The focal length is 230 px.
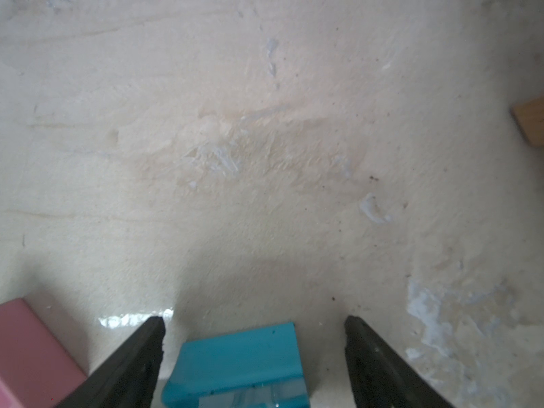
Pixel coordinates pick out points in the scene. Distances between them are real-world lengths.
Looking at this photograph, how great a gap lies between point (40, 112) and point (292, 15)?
0.141 m

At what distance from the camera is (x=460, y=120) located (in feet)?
0.360

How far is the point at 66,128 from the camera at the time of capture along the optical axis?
112mm

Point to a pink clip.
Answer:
[9, 350]

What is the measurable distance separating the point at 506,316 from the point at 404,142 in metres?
0.079

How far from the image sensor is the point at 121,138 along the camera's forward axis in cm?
11.1

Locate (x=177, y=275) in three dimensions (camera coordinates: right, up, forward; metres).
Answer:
(-0.045, -0.032, 0.106)

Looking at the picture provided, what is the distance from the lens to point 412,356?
0.102m

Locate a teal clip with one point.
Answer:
(241, 357)

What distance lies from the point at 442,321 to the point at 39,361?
0.173 m

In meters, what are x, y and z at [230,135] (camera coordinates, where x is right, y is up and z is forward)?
(-0.021, 0.031, 0.111)

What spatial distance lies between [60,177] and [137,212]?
0.153 ft

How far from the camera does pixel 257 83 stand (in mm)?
113

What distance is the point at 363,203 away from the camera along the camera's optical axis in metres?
0.107

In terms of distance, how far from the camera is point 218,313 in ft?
0.341

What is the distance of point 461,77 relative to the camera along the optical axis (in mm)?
111
